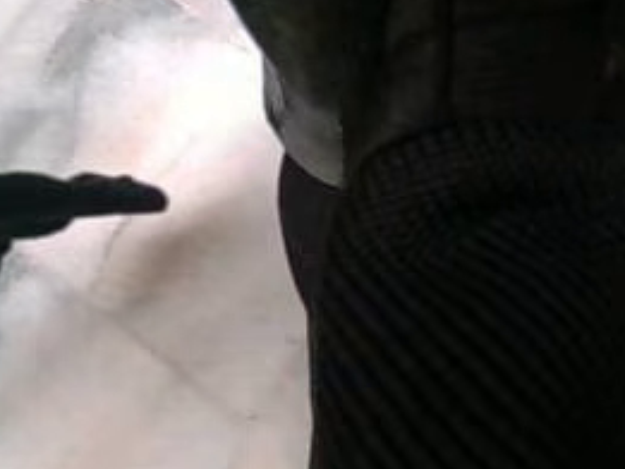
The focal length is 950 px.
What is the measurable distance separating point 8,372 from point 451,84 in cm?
89.8

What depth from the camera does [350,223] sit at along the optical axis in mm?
62

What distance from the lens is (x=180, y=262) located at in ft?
2.74

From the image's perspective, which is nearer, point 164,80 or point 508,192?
point 508,192

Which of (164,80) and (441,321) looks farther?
(164,80)

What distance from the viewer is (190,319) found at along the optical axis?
83.2 cm

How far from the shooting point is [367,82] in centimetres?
6.5

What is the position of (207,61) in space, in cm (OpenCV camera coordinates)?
(-8.9, -14.8, 82.8)

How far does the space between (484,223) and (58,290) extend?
858mm

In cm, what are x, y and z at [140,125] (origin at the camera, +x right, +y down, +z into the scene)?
(-15.0, -9.5, 85.1)

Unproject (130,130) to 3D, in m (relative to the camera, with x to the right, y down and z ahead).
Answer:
(-0.160, -0.091, 0.855)

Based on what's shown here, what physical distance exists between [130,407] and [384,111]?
0.82 meters

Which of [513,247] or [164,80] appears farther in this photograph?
[164,80]

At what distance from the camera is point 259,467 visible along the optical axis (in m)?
0.81

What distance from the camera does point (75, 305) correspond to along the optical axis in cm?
87.3

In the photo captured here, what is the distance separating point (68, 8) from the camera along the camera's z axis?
2.883ft

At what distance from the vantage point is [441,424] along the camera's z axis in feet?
0.18

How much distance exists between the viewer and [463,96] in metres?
0.06

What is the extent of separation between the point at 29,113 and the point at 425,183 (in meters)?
0.88

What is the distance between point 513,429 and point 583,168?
0.060 ft
